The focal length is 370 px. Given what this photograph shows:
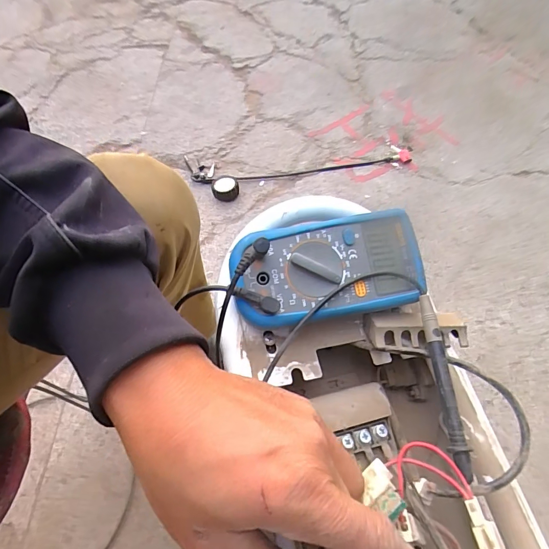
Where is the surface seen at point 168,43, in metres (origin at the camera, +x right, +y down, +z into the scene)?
(-0.406, -0.885, 1.421)

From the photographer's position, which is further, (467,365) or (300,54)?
(300,54)

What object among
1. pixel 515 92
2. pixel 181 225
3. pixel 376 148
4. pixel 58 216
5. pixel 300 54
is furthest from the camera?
pixel 300 54

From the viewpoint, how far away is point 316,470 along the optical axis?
15.8 cm

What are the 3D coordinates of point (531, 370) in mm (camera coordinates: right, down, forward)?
(513, 192, 740)

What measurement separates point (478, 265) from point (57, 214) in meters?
0.901

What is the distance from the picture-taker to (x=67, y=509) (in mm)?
629

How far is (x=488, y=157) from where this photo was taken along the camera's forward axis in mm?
1048

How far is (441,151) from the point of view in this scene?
108.9cm

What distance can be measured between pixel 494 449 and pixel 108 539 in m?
0.638

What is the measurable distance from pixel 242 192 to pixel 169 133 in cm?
38.4

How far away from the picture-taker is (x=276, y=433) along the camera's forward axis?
0.553ft

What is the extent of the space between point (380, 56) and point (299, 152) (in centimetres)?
63.5

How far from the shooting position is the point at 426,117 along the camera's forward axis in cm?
118.5

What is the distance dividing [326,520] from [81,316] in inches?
5.73

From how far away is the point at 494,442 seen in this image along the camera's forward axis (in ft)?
0.801

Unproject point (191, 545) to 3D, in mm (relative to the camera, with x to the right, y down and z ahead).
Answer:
(-37, 120, 165)

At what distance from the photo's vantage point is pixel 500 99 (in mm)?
1191

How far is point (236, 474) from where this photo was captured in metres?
0.155

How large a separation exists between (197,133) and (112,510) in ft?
3.266

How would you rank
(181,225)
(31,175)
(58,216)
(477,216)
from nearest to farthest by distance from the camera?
1. (58,216)
2. (31,175)
3. (181,225)
4. (477,216)

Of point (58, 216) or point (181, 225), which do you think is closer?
point (58, 216)

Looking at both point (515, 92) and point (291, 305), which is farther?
point (515, 92)
